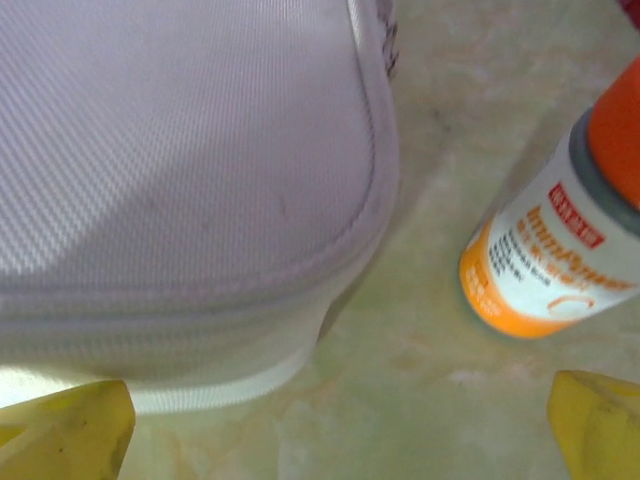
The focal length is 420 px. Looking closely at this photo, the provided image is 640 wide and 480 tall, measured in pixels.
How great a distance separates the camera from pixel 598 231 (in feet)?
0.370

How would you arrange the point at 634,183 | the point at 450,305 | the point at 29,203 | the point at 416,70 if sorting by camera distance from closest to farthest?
the point at 29,203 → the point at 634,183 → the point at 450,305 → the point at 416,70

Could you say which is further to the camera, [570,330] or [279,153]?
[570,330]

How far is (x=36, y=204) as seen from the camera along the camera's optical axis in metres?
0.079

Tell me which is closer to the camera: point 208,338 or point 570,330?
point 208,338

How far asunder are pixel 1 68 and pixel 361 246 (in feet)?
0.295

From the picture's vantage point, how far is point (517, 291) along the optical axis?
0.150 meters

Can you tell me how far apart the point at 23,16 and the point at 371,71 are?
0.289 ft

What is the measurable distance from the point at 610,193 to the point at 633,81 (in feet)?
0.092

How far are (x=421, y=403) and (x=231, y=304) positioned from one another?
112mm

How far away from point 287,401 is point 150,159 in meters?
0.105

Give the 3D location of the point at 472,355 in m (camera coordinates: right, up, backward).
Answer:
(0.063, -0.048, -0.172)

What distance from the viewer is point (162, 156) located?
0.088 m

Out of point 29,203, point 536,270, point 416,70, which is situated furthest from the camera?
point 416,70

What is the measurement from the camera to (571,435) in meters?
0.085

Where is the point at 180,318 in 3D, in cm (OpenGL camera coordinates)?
(-2.5, -1.4, -7.5)

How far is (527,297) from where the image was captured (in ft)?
0.486

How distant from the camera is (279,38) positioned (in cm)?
11.2

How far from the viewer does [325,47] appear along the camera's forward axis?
11.2 centimetres

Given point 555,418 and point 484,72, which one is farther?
point 484,72

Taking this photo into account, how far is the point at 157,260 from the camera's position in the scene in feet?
0.252

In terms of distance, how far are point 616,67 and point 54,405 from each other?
0.370 m

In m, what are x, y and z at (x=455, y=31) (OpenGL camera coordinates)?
(0.094, 0.145, -0.283)
